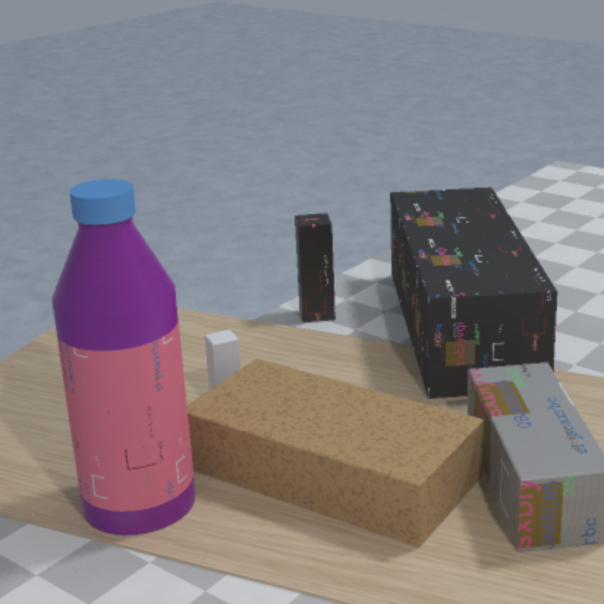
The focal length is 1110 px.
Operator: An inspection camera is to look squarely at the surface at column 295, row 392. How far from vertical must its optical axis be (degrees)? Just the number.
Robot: 0
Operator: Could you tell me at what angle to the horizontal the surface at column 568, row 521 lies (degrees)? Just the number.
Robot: 90
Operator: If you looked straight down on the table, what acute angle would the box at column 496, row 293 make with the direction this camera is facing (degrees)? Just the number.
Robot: 1
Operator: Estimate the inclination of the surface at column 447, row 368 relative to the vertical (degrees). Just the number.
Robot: 0
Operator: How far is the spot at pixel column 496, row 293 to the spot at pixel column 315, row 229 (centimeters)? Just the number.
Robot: 16.5
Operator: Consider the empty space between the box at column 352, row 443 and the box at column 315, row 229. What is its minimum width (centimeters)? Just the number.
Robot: 13.3
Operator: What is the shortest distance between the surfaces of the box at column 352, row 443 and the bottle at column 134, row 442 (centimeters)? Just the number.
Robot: 0.8
